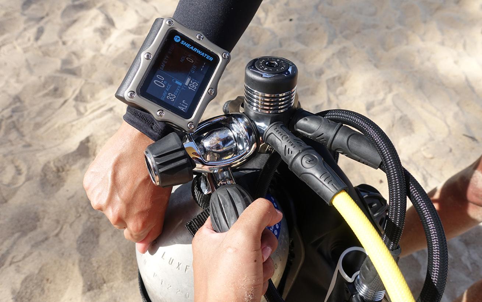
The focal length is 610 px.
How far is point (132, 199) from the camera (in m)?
0.651
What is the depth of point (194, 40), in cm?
59.8
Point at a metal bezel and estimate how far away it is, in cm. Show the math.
Position in the image: (148, 64)
Edges: (163, 121), (191, 30)
Apparent size = sqrt((191 - 163)^2 + (121 - 30)^2) = 95 px
Actual size ≈ 9.1 cm
Depth = focal length * actual size / apparent size = 610 * 9.1 / 95 = 58.4 cm
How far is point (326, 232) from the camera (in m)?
0.677
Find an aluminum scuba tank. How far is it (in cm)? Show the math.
Position in the image: (178, 253)
Edges: (137, 264), (286, 228)
Apparent size = sqrt((286 - 137)^2 + (264 - 228)^2) = 153 px
Actual size ≈ 16.5 cm
Depth = focal length * actual size / apparent size = 610 * 16.5 / 153 = 65.8 cm
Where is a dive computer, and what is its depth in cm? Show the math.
Position in the image: (174, 75)
Edges: (152, 114), (197, 31)
Apparent size = sqrt((197 - 152)^2 + (114 - 31)^2) = 94 px
Actual size ≈ 9.2 cm
Depth = focal length * actual size / apparent size = 610 * 9.2 / 94 = 59.7 cm
